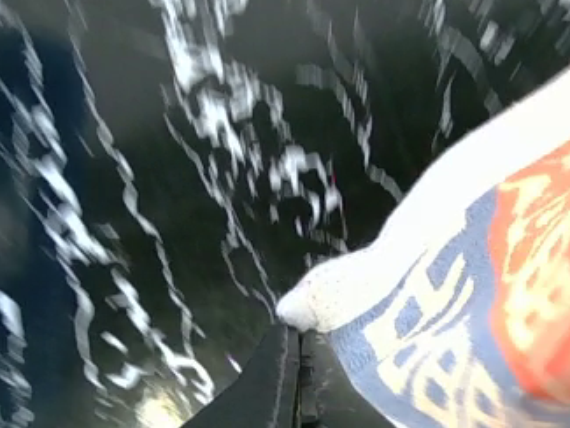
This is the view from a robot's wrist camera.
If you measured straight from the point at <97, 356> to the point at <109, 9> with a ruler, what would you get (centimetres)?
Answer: 20.0cm
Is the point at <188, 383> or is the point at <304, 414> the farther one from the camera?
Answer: The point at <188, 383>
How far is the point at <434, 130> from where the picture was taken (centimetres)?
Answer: 39.4cm
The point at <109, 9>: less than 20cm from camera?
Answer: No
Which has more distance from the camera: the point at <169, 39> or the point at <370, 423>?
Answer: The point at <169, 39>
